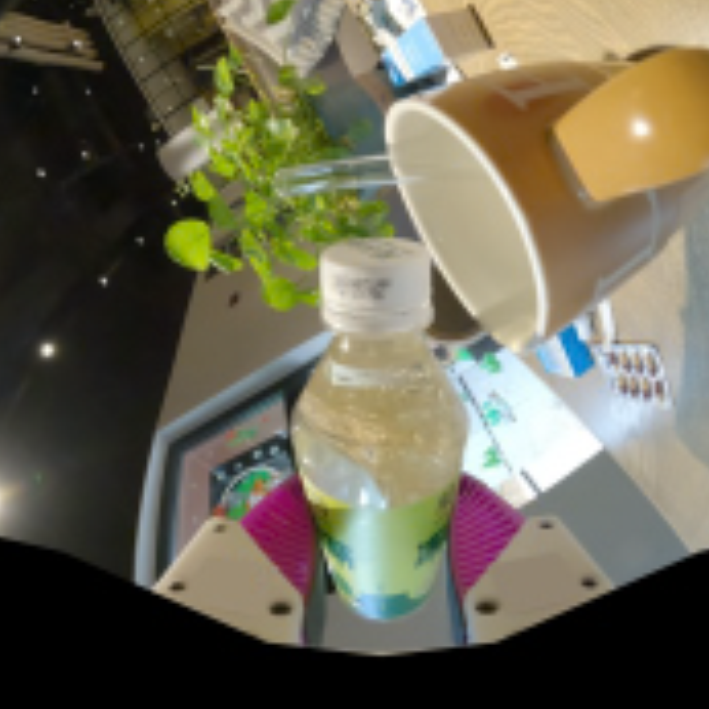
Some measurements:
nearer item, pixel (481, 235) vs pixel (563, 219) ... pixel (563, 219)
Distance (pixel (649, 350), pixel (96, 358)) (feet) ... 9
depth to pixel (96, 358) (feet) ... 6
pixel (215, 358) / pixel (481, 235) distance (feet) ... 8
pixel (272, 309) depth (from camera) (feet) ... 7
est. distance pixel (272, 309) to pixel (149, 452) (feet) ... 4
